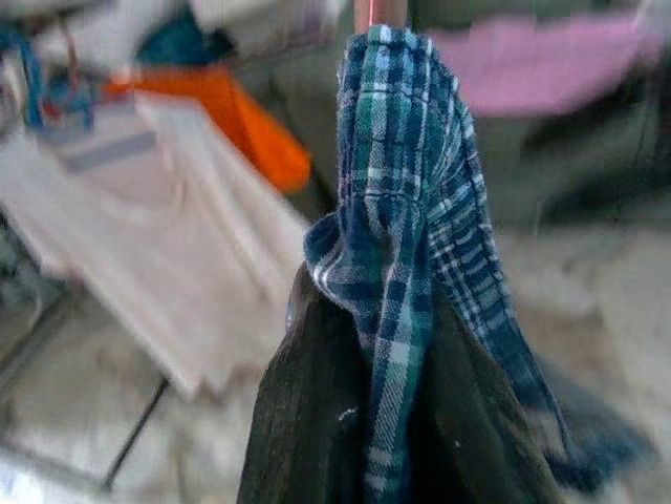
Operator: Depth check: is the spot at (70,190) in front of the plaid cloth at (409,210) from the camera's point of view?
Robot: no
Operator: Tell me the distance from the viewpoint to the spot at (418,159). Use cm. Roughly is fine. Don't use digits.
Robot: seven centimetres
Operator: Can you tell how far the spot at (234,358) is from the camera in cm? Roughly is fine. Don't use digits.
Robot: eighty-nine centimetres
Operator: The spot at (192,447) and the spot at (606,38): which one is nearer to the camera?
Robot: the spot at (606,38)
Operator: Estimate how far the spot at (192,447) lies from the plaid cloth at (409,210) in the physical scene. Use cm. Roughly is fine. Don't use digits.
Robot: one hundred nine centimetres
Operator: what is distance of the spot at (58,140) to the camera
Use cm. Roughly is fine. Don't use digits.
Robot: sixty-one centimetres
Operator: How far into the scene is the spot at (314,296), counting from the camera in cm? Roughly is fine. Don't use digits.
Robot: seven centimetres
